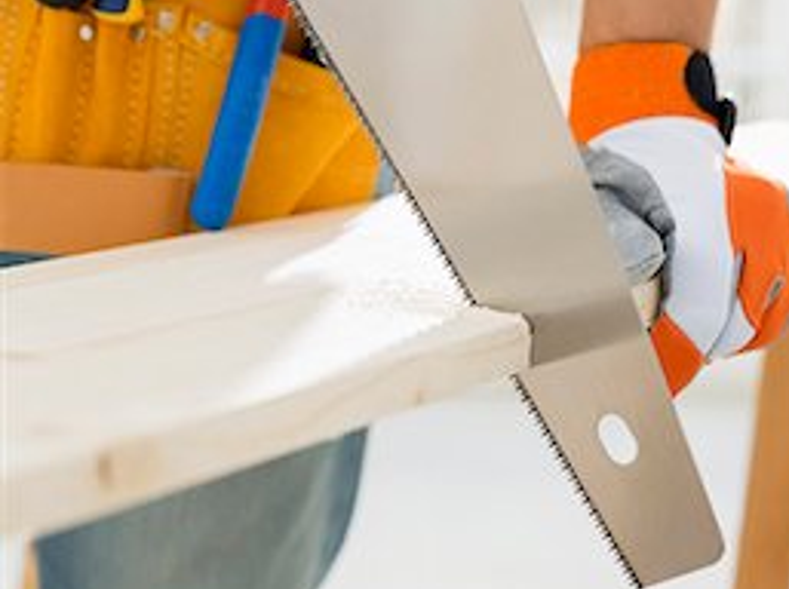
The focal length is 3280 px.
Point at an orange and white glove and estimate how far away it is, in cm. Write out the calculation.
Pixel: (695, 204)
Edges: (615, 44), (765, 345)
Size in pixels = √((765 - 615)² + (345 - 44)²) = 336 px
Real size ≈ 16.2 cm
Distance from the camera = focal length × real size / size in pixels = 3280 × 16.2 / 336 = 158.1 cm
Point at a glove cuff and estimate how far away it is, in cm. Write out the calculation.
Pixel: (646, 87)
Edges: (572, 87), (735, 105)
Size in pixels = √((735 - 572)² + (105 - 87)²) = 164 px
Real size ≈ 8.2 cm
Distance from the camera = focal length × real size / size in pixels = 3280 × 8.2 / 164 = 164.0 cm
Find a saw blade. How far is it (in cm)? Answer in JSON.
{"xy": [455, 93], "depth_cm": 144.6}
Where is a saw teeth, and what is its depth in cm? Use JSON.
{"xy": [406, 188], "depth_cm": 145.5}
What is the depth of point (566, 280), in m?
1.467
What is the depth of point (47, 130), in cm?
172.7
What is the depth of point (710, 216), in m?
1.560
